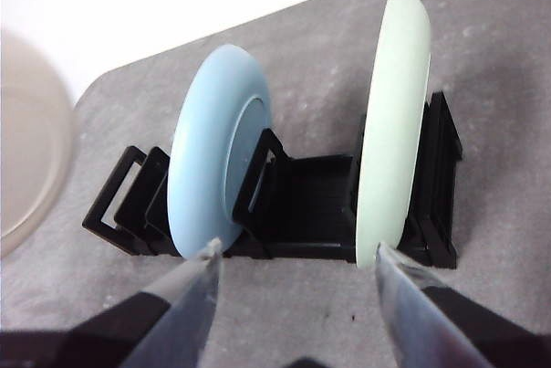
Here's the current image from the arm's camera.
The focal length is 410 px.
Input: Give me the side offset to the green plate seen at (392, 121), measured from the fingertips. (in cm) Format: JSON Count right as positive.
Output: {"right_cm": 4.9}
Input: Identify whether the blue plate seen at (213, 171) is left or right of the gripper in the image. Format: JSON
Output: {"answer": "left"}
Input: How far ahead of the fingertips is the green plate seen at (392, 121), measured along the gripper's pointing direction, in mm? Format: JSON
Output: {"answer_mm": 95}
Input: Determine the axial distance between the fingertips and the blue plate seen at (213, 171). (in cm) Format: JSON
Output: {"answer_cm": 17.0}
